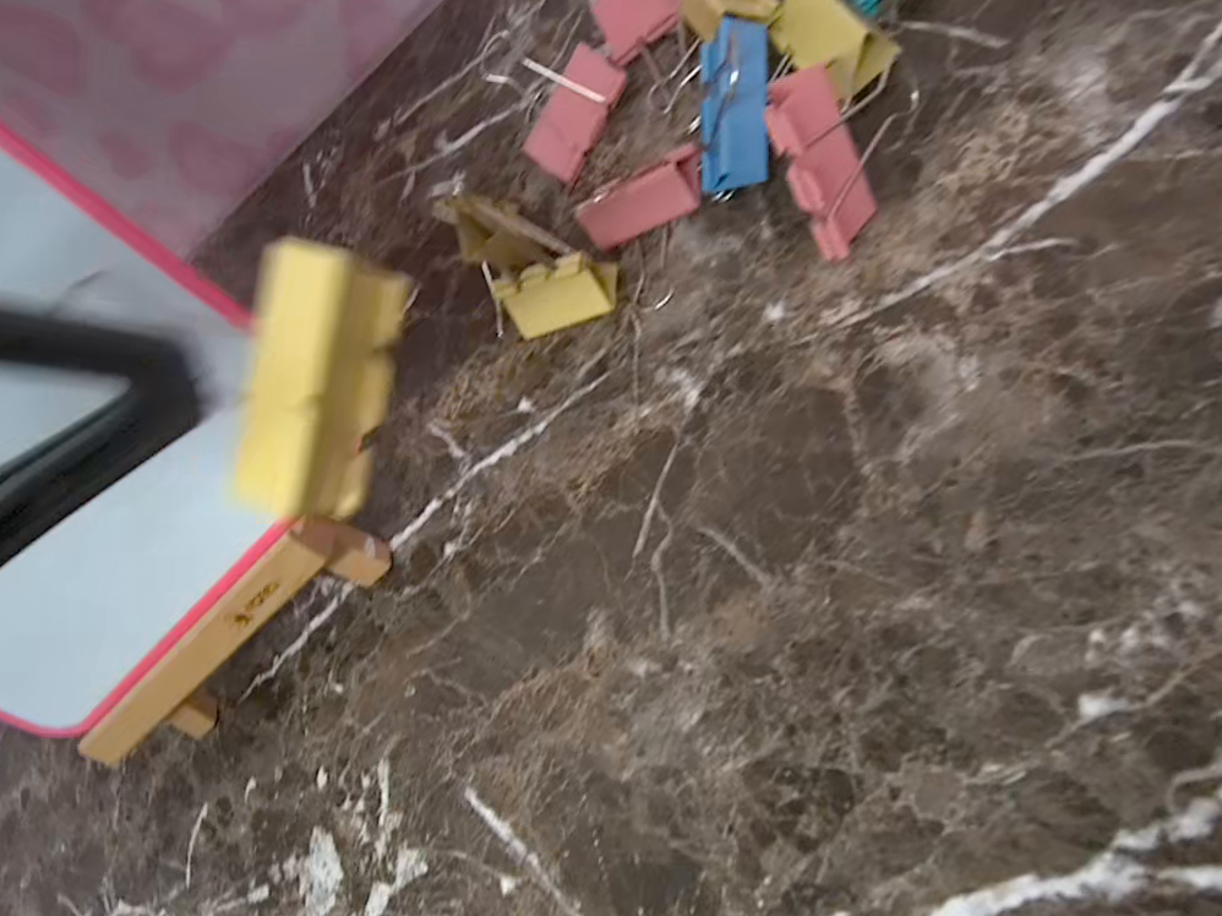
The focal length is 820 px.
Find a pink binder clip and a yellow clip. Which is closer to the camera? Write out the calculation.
Pink binder clip: pixel (638, 203), depth ≈ 33.5 cm
Yellow clip: pixel (328, 326), depth ≈ 17.5 cm
Comparison: 17.5 < 33.5
Closer to the camera: yellow clip
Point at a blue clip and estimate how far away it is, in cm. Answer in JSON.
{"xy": [736, 66], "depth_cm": 30.9}
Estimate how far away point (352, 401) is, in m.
0.184
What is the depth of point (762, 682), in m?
0.280
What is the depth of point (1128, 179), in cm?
24.3
